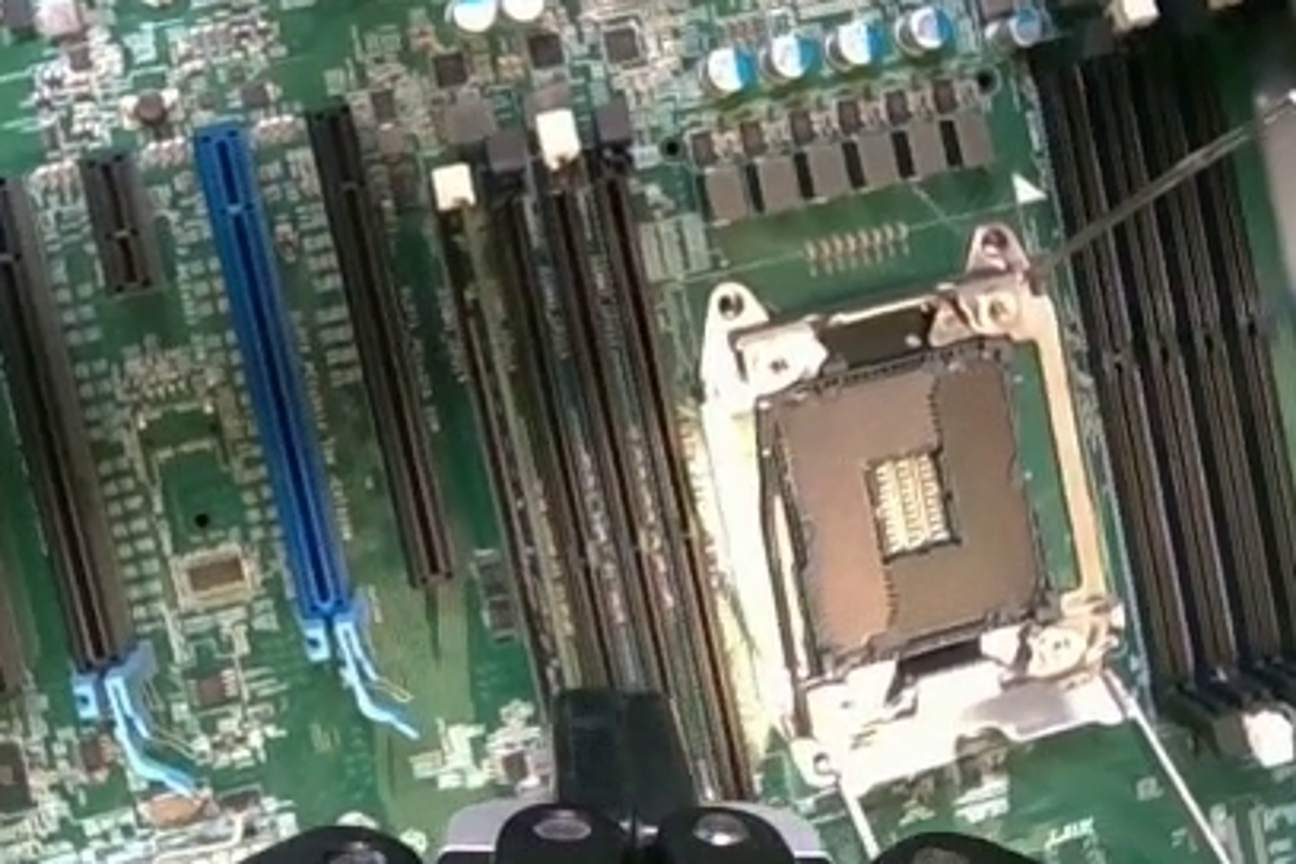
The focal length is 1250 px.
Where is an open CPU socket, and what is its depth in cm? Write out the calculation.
Position in the image: (897, 509)
Opposite edges: (860, 307), (957, 757)
Span in pixels = sqrt((957 - 860)^2 + (757 - 307)^2) = 460 px
Actual span ≈ 9.1 cm
Distance = focal length * actual span / span in pixels = 1250 * 9.1 / 460 = 24.7 cm
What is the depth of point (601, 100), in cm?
24.2
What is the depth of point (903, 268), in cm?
25.0
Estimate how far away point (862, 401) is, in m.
0.25
